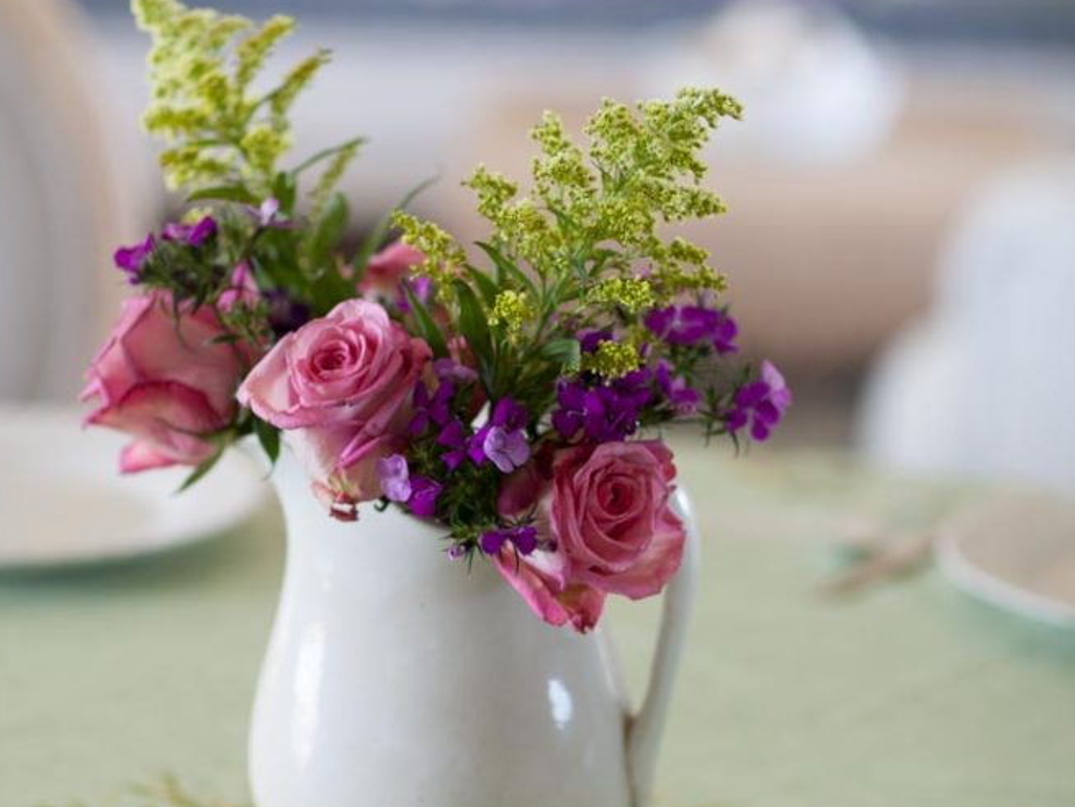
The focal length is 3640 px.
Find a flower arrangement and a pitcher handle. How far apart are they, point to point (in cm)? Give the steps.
Flower arrangement: pixel (436, 326), depth ≈ 111.2 cm
Pitcher handle: pixel (663, 662), depth ≈ 116.9 cm
Gap across the image ≈ 12.8 cm
Depth gap = 116.9 − 111.2 = 5.7 cm
Straight-line distance = √(gap across the image² + depth gap²) = √(12.8² + 5.7²) = 14.0 cm
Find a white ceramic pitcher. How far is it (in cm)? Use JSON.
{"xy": [442, 725], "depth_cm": 113.8}
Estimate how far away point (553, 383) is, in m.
1.09
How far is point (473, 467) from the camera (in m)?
1.09
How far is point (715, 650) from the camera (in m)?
1.46
